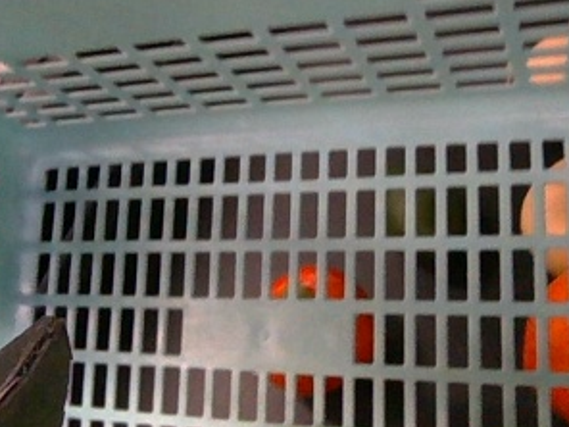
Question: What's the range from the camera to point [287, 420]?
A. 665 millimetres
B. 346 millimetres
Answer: B

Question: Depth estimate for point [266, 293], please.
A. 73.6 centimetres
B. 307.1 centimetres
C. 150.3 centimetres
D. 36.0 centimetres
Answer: D

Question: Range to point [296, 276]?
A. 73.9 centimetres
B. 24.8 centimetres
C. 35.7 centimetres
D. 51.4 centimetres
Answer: C

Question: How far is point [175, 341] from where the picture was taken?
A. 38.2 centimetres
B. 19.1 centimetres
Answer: A

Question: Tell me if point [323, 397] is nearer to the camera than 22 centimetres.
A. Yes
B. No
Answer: B

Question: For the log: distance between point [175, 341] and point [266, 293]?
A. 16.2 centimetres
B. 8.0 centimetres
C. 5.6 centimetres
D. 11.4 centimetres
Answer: C

